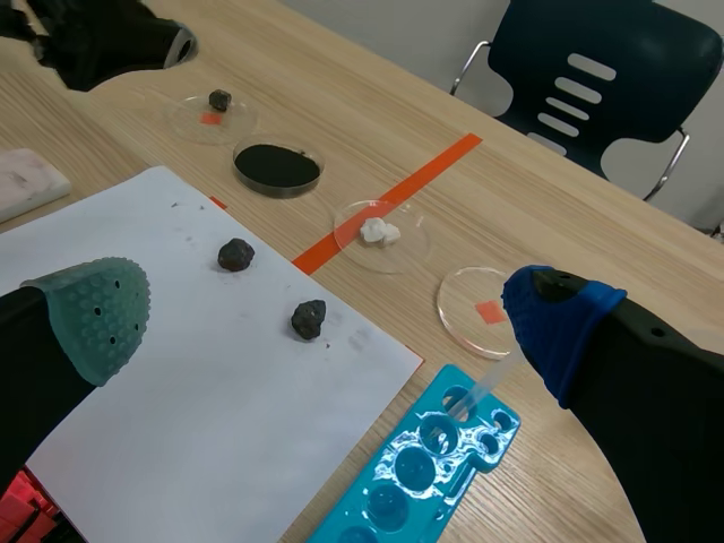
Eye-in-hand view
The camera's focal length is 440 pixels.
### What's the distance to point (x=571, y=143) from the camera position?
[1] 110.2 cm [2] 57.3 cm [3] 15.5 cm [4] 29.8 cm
1

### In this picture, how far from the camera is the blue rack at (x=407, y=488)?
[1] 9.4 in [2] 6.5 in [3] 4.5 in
1

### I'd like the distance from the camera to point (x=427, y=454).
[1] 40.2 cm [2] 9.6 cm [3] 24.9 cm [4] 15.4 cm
3

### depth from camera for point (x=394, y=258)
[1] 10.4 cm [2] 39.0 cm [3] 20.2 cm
2

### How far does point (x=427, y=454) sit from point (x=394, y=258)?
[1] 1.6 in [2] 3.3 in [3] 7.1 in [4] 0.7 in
3

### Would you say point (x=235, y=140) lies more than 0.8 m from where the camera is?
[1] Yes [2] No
2

